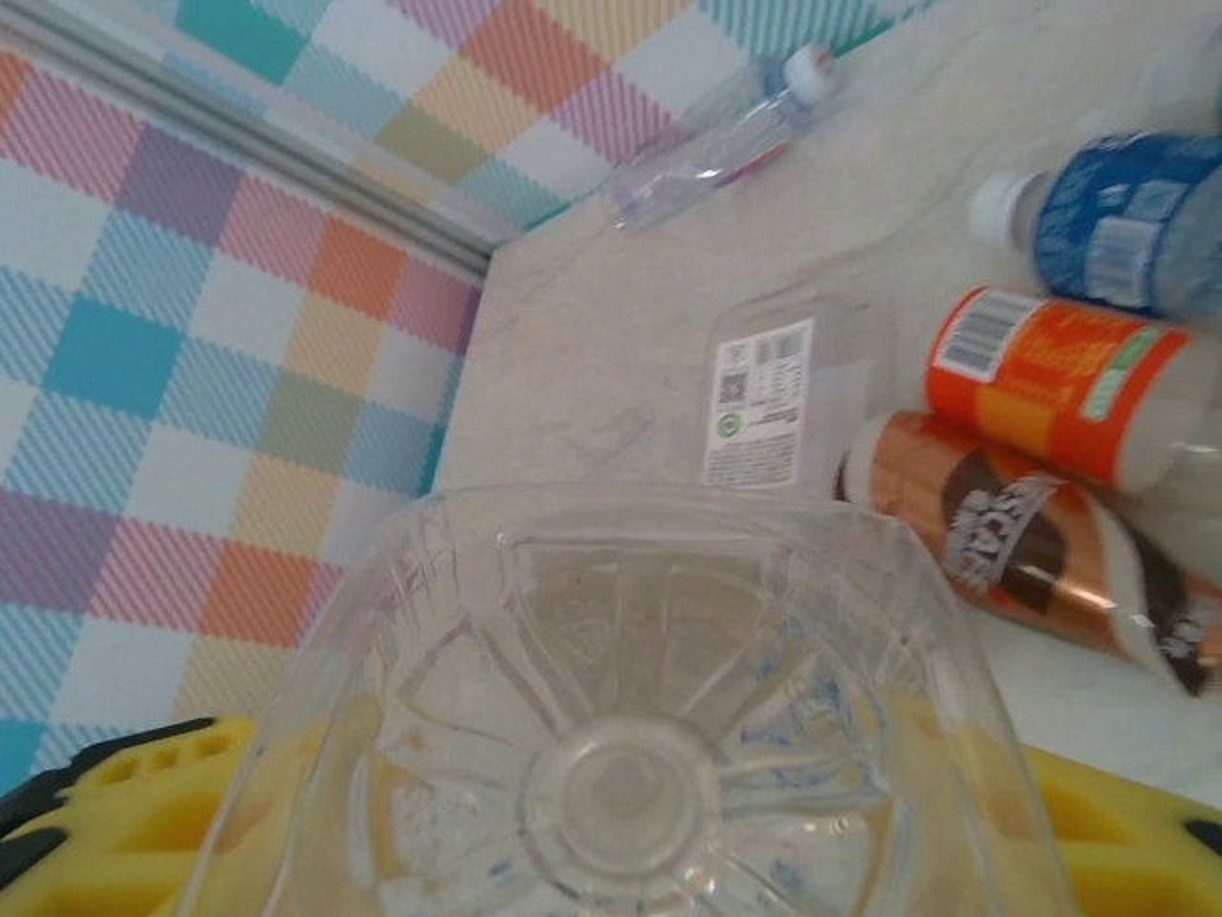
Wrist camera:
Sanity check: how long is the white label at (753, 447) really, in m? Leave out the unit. 0.081
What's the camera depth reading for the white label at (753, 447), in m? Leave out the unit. 0.365
